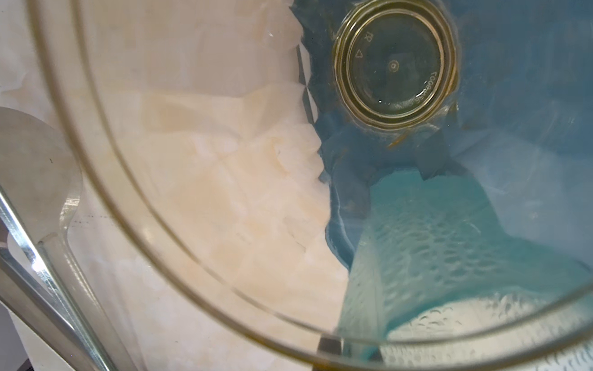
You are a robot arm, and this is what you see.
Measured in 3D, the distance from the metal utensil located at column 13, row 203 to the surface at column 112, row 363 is thirteen centimetres.
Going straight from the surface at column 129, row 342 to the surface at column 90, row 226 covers ten centimetres.
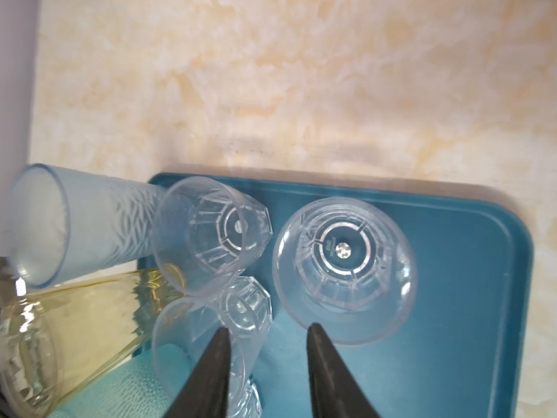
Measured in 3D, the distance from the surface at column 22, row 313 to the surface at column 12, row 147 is forty centimetres.
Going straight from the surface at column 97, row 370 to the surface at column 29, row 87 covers fifty-one centimetres.
